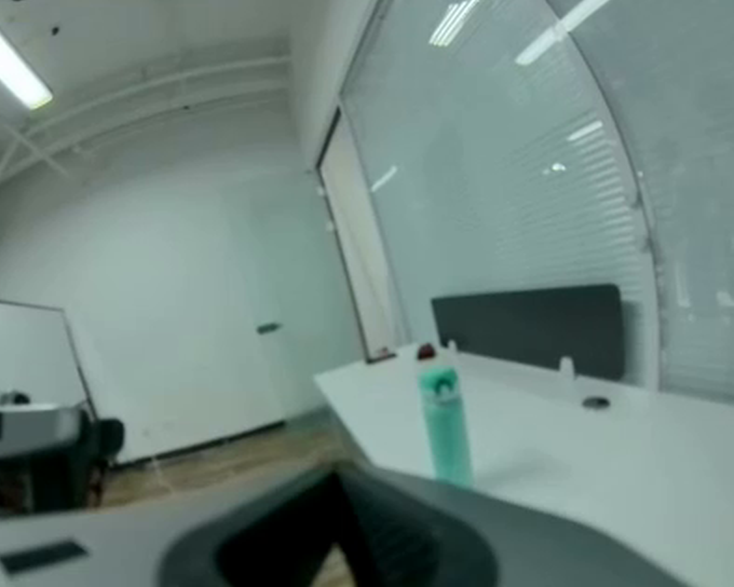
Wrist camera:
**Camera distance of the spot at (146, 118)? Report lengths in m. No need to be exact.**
2.2

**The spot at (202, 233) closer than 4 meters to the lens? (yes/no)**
yes

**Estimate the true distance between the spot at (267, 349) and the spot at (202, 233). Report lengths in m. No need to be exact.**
1.3

